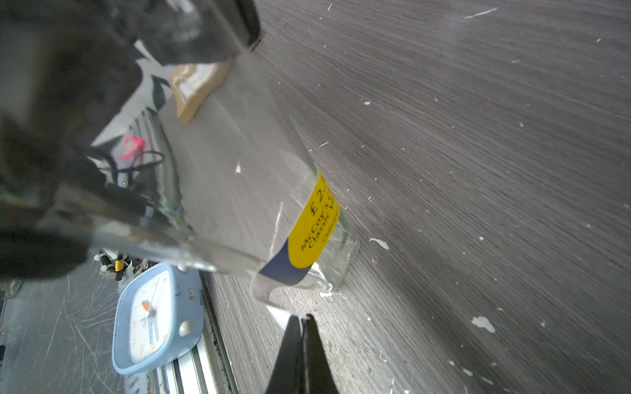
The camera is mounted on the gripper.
Is the separation between point x=363, y=154 and the camera under 9 cm? Yes or no? -> No
Is the separation between the clock at x=153, y=317 and the camera under 9 cm? Yes or no? -> No
Is the separation between point x=270, y=338 and the camera under 36 cm? Yes or no? -> Yes
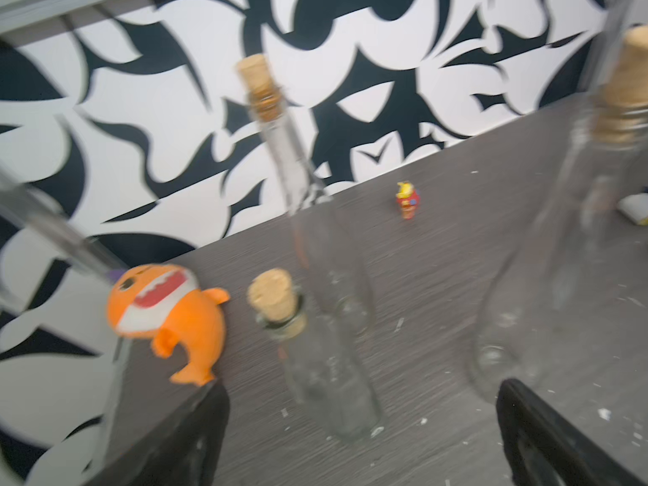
Is the separation between point x=268, y=392 and the camera under 30 cm? Yes or no? -> No
Is the separation between point x=218, y=176 and the camera under 40 cm? Yes or no? -> No
Is the separation between point x=198, y=415 and the camera under 20 cm? Yes or no? -> Yes
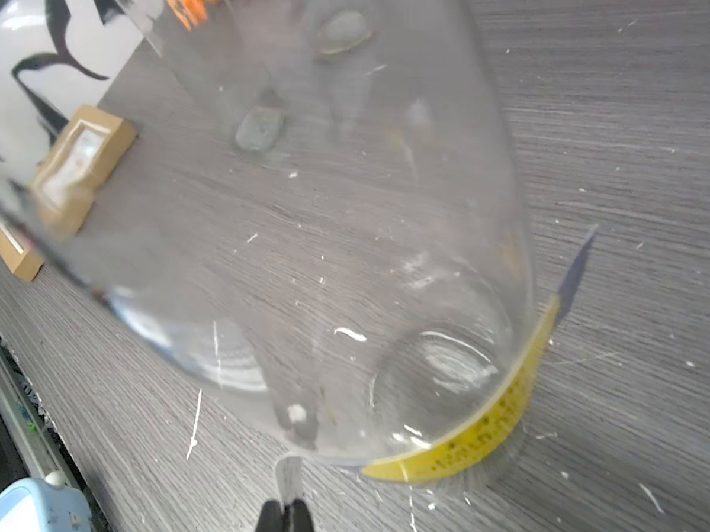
Is the separation between point x=616, y=74 and the camera under 60 cm? Yes or no? -> Yes
Is the separation between point x=609, y=67 and the camera under 60 cm? Yes or no? -> Yes
Is the separation between point x=302, y=470 and the camera under 27 cm? Yes or no? -> Yes
